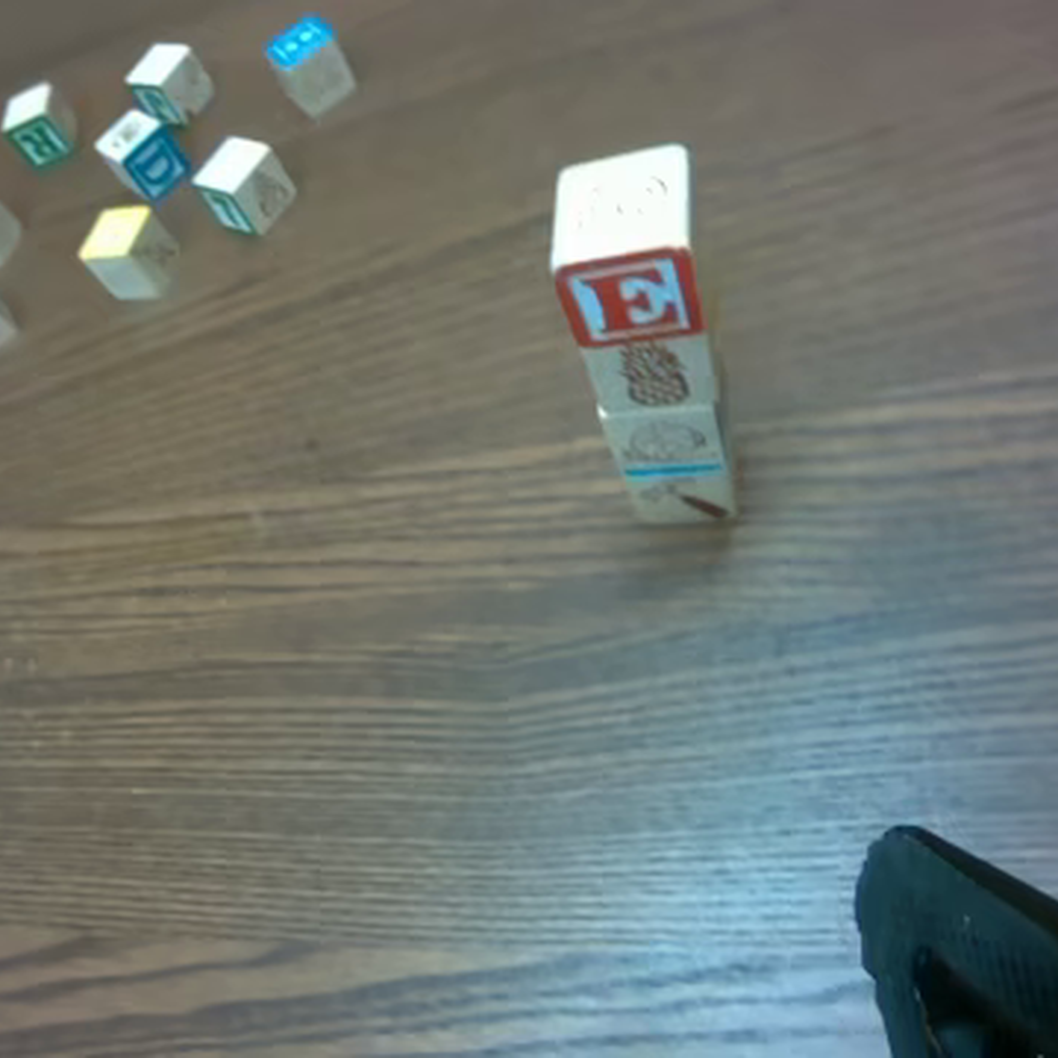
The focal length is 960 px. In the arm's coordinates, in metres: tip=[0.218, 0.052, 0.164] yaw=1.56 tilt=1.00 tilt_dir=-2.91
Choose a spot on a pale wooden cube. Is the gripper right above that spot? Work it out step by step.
Pale wooden cube: at (248, 189)
Spot straight below the gripper: (651, 998)
Gap right in the image ≈ -0.140 m
Gap up in the image ≈ 0.331 m
Image right, in the arm's axes = (cos(yaw), sin(yaw)) = (cos(1.56), sin(1.56)) = (0.011, 1.000)
Image up, in the arm's axes = (-sin(yaw), cos(yaw)) = (-1.000, 0.011)
Move = gap right × image right + gap up × image up = -0.140 × (0.011, 1.000) + 0.331 × (-1.000, 0.011) = (-0.333, -0.136) m
New position = tip + move = (0.218, 0.052) + (-0.333, -0.136) = (-0.115, -0.084) m
Distance to move = √((-0.333)² + (-0.136)²) = 0.360 m
Lined up (within 0.02 m)? 0.360 ≥ 0.02, so no
